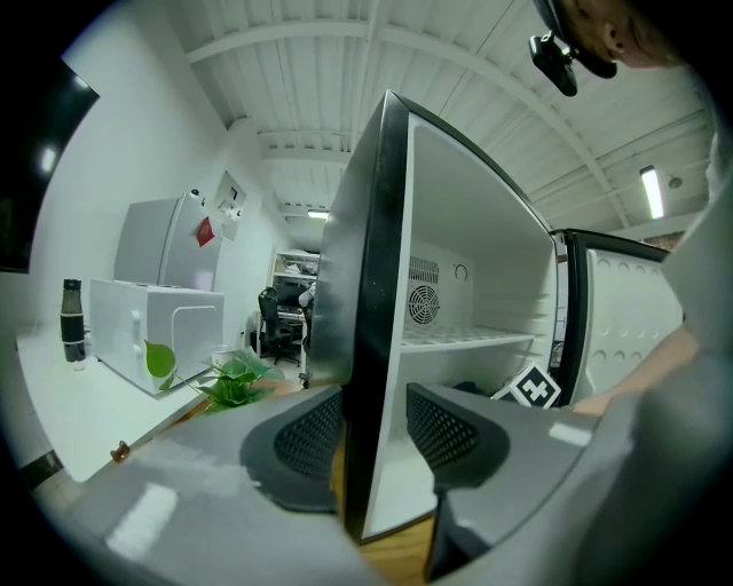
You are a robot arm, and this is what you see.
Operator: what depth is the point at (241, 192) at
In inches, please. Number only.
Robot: 59.2
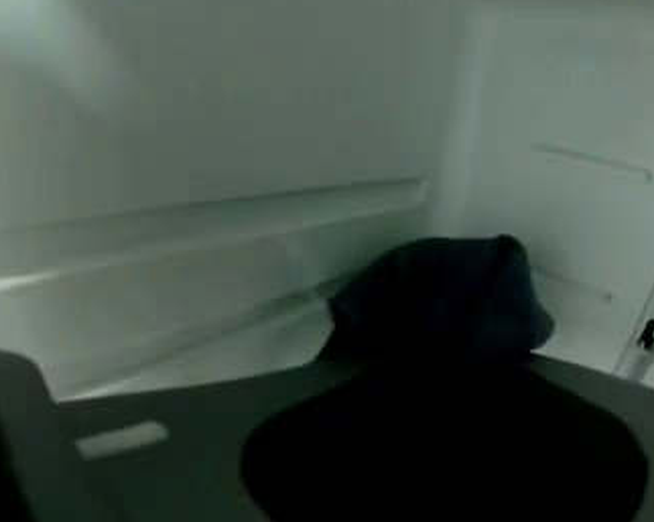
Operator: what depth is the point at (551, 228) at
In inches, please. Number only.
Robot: 4.4
